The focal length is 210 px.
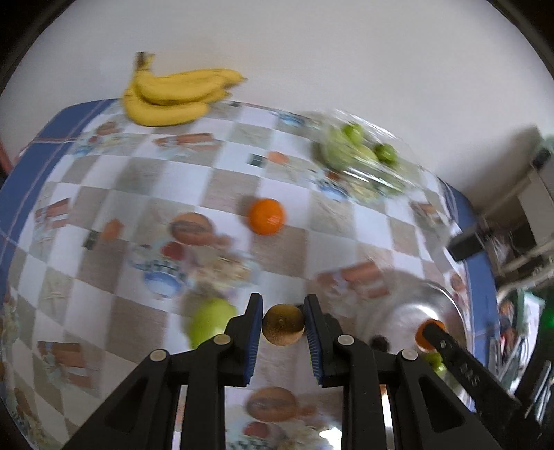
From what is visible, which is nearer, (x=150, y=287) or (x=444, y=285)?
(x=150, y=287)

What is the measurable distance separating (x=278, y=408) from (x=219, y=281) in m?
0.144

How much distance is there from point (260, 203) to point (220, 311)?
0.114 metres

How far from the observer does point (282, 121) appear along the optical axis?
344 mm

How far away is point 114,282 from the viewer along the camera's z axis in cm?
17.3

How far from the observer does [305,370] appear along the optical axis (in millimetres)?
188

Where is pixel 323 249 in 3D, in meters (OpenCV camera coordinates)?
(0.051, 0.006, 0.251)

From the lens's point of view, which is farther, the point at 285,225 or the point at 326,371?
the point at 285,225

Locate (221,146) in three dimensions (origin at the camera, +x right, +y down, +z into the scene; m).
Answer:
(-0.087, -0.142, 0.280)

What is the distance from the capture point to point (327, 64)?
0.267 meters

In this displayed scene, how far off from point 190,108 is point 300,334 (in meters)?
0.348

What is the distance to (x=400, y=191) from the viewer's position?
0.306 meters

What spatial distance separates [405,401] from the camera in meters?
0.044

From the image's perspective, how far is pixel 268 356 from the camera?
187 millimetres

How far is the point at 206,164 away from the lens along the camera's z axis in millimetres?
260

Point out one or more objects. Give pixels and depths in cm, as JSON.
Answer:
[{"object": "green pear-like fruit", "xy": [208, 322], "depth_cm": 15.7}, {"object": "loose orange", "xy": [267, 216], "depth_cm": 21.4}, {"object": "small brown fruit", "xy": [283, 329], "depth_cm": 11.3}, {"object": "bench", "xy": [114, 263], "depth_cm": 18.1}]

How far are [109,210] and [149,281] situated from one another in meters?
0.114

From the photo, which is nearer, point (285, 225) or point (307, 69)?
point (285, 225)
